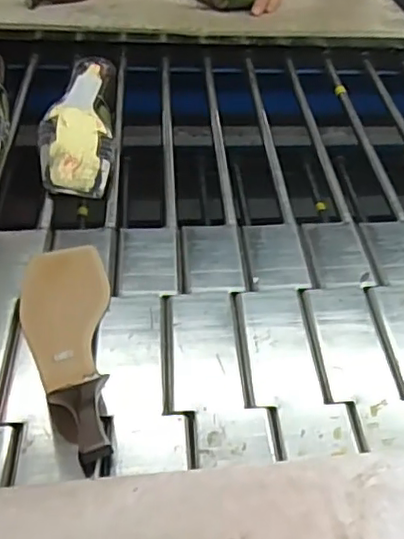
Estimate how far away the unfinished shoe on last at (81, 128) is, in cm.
72.5
